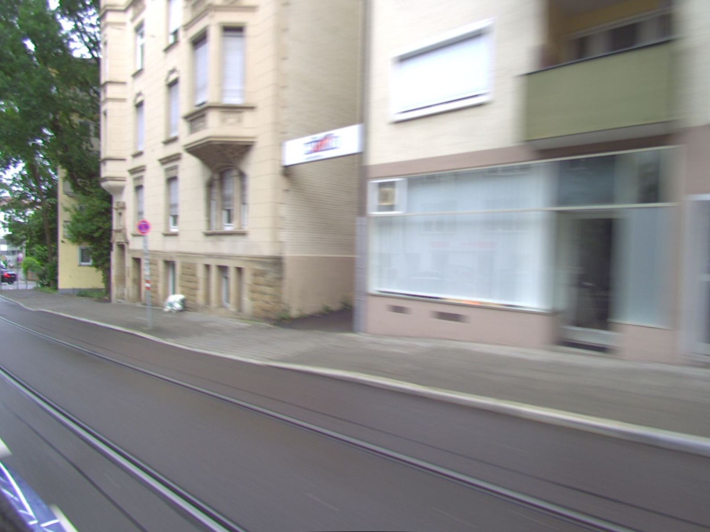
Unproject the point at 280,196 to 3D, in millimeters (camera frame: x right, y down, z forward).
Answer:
(-2081, -1910, 12471)

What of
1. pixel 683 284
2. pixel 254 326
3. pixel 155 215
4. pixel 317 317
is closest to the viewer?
pixel 683 284

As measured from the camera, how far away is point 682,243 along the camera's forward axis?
5.99 metres

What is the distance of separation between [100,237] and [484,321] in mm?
25321

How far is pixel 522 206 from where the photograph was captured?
7704 millimetres

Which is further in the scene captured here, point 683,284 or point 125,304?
point 125,304

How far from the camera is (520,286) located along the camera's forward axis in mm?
7802

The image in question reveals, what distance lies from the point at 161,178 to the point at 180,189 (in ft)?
6.27

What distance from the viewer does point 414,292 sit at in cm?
926

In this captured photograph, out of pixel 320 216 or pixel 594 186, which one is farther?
pixel 320 216

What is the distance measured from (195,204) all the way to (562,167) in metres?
12.6

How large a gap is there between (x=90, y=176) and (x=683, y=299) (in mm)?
30237

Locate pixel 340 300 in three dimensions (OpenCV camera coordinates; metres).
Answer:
(-0.45, 1.08, 14.21)

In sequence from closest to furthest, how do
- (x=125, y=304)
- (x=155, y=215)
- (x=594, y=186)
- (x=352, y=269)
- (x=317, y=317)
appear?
(x=594, y=186) < (x=317, y=317) < (x=352, y=269) < (x=155, y=215) < (x=125, y=304)

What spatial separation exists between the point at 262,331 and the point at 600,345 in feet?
25.4

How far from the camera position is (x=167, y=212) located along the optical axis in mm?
18121

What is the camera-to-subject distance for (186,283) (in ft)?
53.7

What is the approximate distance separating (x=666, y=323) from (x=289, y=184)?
9.57 meters

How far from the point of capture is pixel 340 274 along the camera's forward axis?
1418 centimetres

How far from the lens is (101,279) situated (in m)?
32.9

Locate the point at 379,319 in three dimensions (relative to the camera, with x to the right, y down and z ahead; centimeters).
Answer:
(54, 114, 964)

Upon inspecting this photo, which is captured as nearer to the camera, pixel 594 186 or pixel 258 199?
pixel 594 186

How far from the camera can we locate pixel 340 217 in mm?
14195
